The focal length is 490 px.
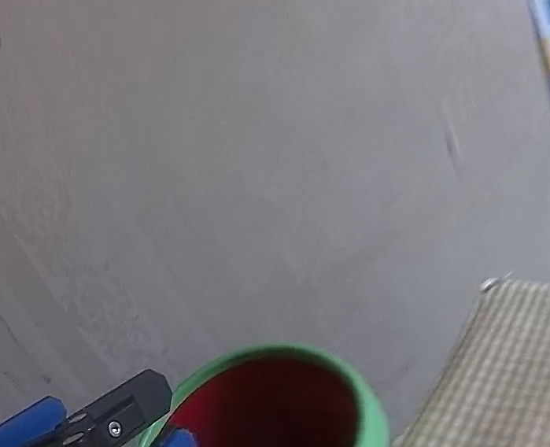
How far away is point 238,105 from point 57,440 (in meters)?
0.443

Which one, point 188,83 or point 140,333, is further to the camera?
point 140,333

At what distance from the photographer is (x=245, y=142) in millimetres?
534

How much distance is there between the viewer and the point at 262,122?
0.533 m

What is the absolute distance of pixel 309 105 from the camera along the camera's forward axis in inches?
21.20

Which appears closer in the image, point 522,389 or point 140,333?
point 522,389

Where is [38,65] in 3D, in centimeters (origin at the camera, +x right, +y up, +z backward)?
(-26.0, 17.2, -45.6)

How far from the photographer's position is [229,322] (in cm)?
58.8

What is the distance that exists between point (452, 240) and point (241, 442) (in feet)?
1.262

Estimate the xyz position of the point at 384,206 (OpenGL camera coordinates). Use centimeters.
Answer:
(13.6, 2.2, -59.6)

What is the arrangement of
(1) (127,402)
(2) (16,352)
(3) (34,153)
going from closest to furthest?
(1) (127,402), (3) (34,153), (2) (16,352)

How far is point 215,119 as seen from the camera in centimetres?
52.0

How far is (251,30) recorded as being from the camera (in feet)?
1.641

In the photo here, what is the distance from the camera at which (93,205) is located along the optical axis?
512 mm

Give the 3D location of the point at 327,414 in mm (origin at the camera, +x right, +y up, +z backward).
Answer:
(46, -182, -437)

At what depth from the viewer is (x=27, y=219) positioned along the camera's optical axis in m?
0.497

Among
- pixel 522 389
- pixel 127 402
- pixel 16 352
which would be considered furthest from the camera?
pixel 16 352

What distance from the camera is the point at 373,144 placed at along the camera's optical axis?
56.9 centimetres

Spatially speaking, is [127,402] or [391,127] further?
[391,127]

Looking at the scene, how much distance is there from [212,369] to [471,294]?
0.412m

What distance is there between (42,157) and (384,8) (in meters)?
0.414

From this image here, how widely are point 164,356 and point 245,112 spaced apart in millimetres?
305

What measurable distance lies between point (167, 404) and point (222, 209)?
0.380m
